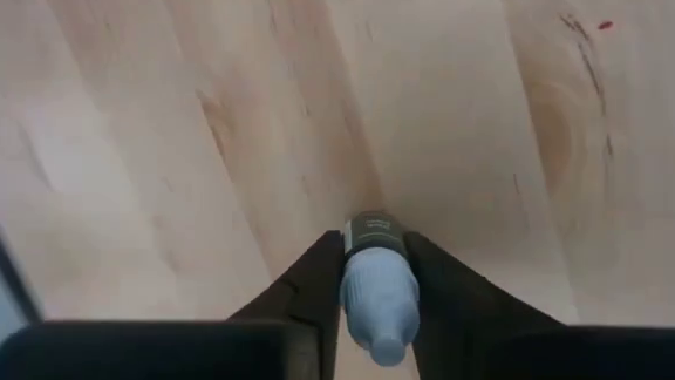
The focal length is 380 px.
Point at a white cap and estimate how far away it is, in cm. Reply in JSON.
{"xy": [380, 283], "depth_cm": 7.8}
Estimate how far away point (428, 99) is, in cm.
9.8
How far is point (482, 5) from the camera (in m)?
0.088
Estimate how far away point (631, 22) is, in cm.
7.9
